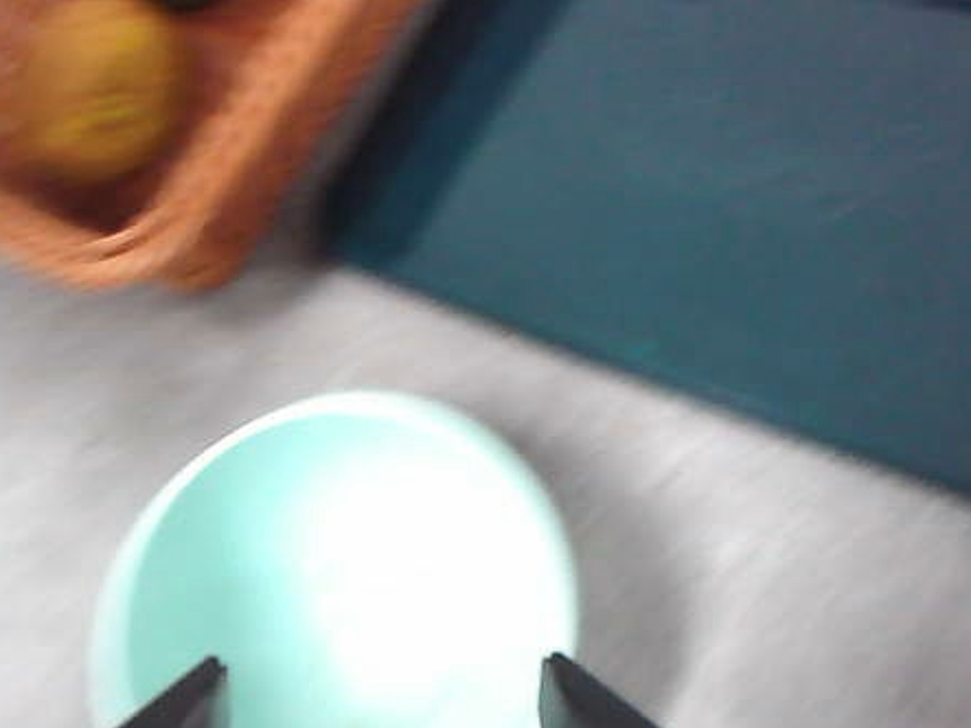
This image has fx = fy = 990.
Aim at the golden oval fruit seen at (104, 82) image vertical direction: Up
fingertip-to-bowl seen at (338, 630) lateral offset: Left: 1.3 cm
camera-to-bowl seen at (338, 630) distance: 29.5 cm
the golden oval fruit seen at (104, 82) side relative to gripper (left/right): Left
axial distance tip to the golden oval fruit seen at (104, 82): 27.2 cm
